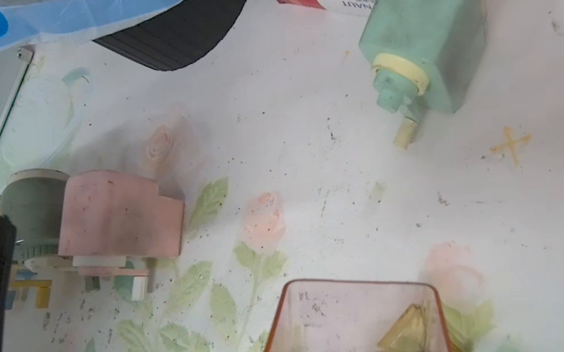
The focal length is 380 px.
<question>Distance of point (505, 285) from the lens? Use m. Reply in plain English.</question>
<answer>Point (505, 285) has a depth from the camera of 0.216m.</answer>
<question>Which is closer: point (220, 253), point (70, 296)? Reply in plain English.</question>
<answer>Point (220, 253) and point (70, 296) differ in depth, and the closer of them is point (220, 253).</answer>
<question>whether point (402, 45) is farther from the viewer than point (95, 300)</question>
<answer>no</answer>
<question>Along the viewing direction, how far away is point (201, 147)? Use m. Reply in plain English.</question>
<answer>Seen from the camera, point (201, 147) lies at a depth of 0.387m.</answer>
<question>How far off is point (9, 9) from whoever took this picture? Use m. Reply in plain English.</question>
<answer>Point (9, 9) sits 0.324m from the camera.</answer>
